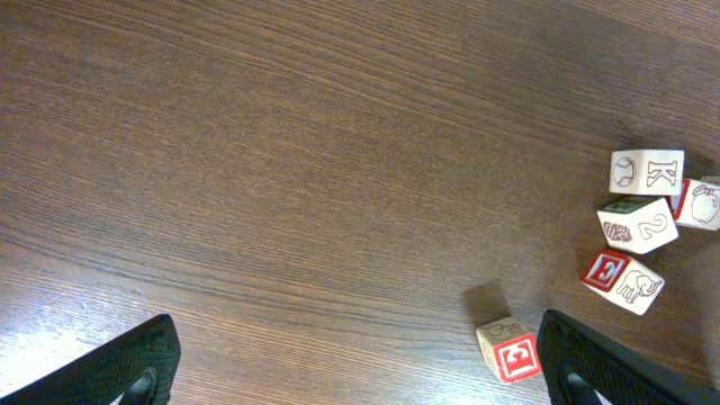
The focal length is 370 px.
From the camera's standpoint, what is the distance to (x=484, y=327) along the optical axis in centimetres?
27.2

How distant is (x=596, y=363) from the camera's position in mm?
73

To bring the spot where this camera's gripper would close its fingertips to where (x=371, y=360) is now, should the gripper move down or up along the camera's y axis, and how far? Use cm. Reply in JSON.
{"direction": "down", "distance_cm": 8.3}

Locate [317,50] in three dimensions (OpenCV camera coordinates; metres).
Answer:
(-0.030, -0.105, 0.250)

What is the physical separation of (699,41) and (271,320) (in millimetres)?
375

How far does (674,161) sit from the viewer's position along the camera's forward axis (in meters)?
0.241

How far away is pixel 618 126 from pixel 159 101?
329mm

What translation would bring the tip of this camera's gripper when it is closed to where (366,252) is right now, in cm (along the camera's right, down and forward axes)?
(0.5, 0.2, 16.8)

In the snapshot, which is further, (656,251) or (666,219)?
(656,251)

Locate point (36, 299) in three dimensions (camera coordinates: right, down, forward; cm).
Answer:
(-22.4, 6.7, 25.0)

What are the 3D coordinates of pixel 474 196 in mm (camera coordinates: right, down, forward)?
(82, -5, 265)

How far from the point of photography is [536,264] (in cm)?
27.2

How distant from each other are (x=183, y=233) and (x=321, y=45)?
161 millimetres

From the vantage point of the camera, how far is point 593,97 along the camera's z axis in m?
0.266

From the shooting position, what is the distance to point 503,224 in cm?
26.8

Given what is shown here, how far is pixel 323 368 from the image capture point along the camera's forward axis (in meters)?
0.268

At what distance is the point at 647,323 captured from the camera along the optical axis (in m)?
0.282

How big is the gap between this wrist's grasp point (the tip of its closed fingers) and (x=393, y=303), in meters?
0.178

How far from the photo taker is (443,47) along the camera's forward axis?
25.6 centimetres

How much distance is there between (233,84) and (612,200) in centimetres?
28.8

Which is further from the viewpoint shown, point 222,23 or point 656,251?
point 656,251

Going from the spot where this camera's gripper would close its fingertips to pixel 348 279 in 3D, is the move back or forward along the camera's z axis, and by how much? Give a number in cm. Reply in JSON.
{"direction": "forward", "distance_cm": 16.8}

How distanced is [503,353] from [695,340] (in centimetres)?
17.3

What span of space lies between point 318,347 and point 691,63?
0.346 meters
